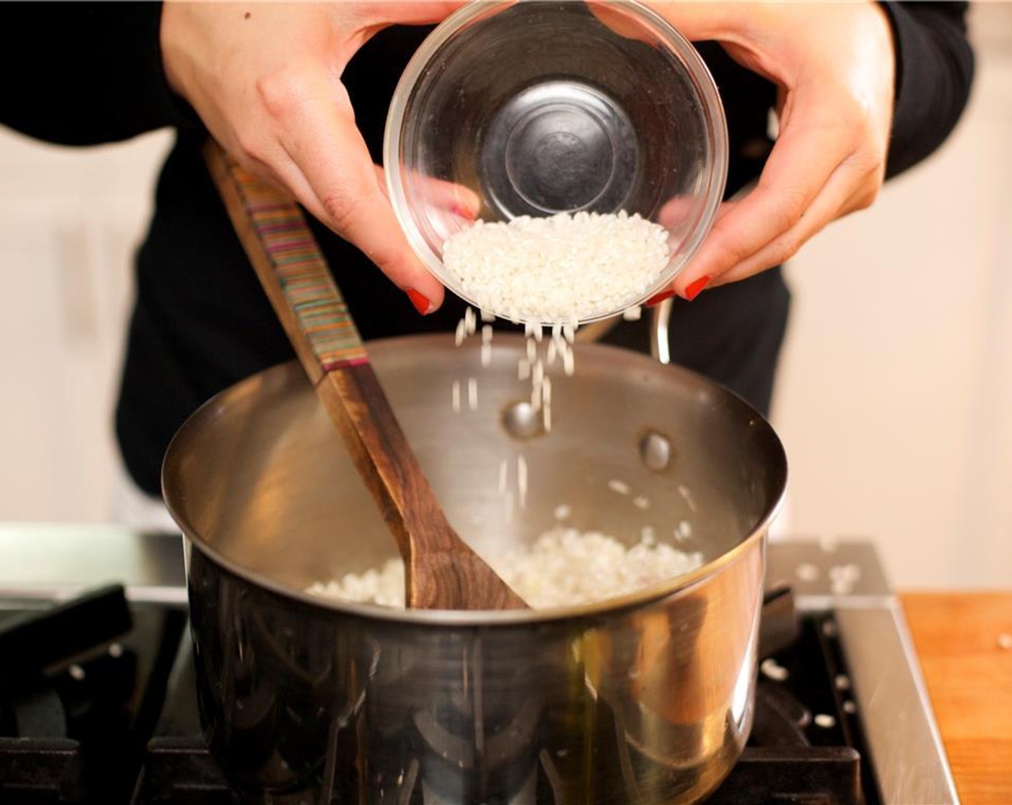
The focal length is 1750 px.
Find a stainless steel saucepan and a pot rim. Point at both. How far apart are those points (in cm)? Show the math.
Stainless steel saucepan: at (476, 665), depth ≈ 51.4 cm
Pot rim: at (475, 617), depth ≈ 50.4 cm
Gap across the image ≈ 1.5 cm
Depth gap = 51.4 - 50.4 = 1.0 cm
Straight-line distance = sqrt(gap across the image^2 + depth gap^2) = sqrt(1.5^2 + 1.0^2) = 1.8 cm
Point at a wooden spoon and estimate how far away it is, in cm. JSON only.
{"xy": [354, 392], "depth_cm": 64.2}
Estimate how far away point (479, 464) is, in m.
0.727
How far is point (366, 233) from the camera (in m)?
0.606
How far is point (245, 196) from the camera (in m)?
0.692
